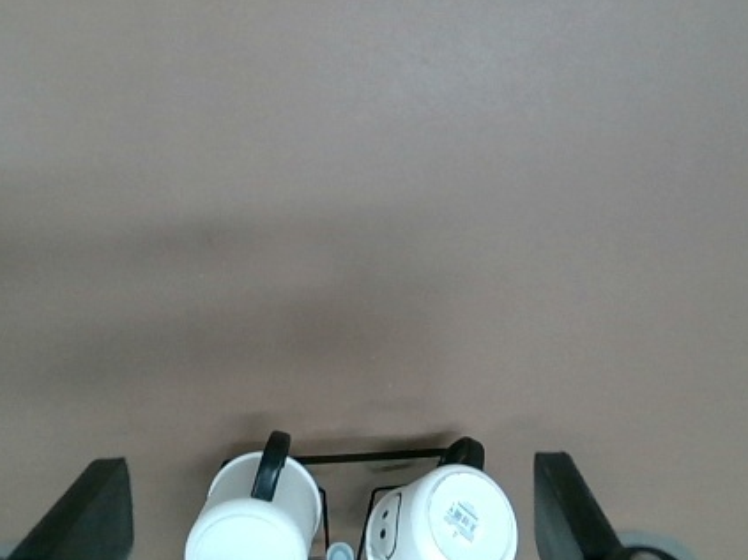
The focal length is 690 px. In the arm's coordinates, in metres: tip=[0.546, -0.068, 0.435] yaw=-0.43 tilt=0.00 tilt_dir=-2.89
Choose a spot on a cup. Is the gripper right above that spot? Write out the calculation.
Cup: pixel (439, 537)
Where the gripper would land: (364, 227)
Gap right in the image ~ 0.050 m
Gap up in the image ~ -0.197 m
Image right, in the arm's axes = (cos(yaw), sin(yaw)) = (cos(-0.43), sin(-0.43)) = (0.909, -0.417)
Image up, in the arm's axes = (-sin(yaw), cos(yaw)) = (0.417, 0.909)
Move = gap right * image right + gap up * image up = 0.050 * (0.909, -0.417) + (-0.197) * (0.417, 0.909) = (-0.037, -0.200) m
New position = tip + move = (0.546, -0.068) + (-0.037, -0.200) = (0.509, -0.268) m
Distance to move = sqrt((-0.037)**2 + (-0.200)**2) = 0.203 m
Lined up (within 0.02 m)? 0.203 >= 0.02, so no
